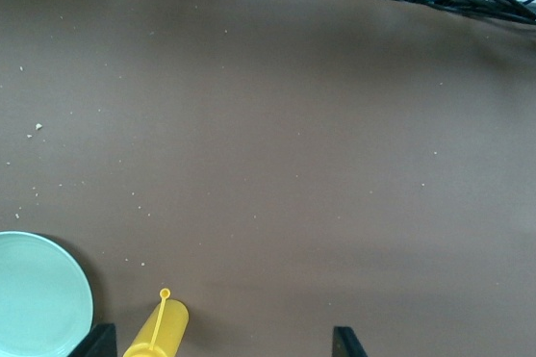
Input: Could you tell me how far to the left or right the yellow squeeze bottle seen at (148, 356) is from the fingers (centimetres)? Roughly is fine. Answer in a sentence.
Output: The arm's lateral step to align the jaws with the yellow squeeze bottle seen at (148, 356) is 9 cm to the left.
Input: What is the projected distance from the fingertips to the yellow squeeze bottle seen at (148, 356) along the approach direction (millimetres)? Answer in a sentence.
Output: Ignoring sideways offset, the yellow squeeze bottle seen at (148, 356) is ahead of the fingertips along the gripper's axis by 199 mm.
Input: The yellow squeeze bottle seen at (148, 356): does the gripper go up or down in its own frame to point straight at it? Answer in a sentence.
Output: For pointing at the yellow squeeze bottle seen at (148, 356), the required vertical shift in the end effector's frame is down.
